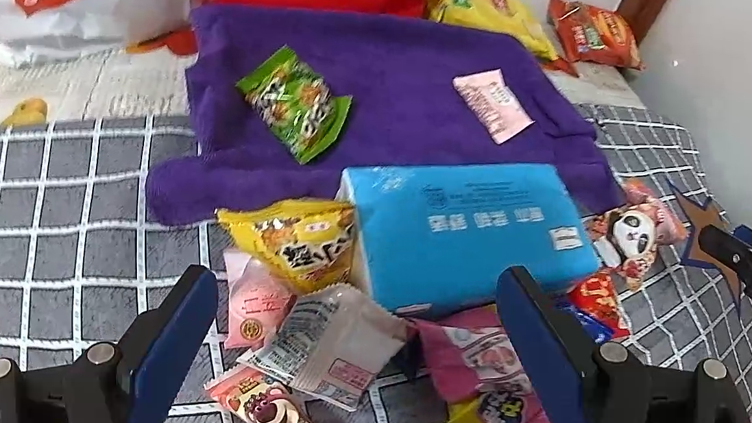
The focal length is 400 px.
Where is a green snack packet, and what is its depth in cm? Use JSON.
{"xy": [296, 105], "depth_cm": 27.2}
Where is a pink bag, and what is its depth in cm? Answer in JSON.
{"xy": [485, 375], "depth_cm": 15.9}
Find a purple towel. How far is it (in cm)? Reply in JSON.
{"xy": [404, 76], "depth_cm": 37.9}
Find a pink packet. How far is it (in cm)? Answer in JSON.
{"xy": [492, 105], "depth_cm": 35.4}
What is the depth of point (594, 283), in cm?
24.4
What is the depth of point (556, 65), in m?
0.493
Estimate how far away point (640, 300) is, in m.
0.265
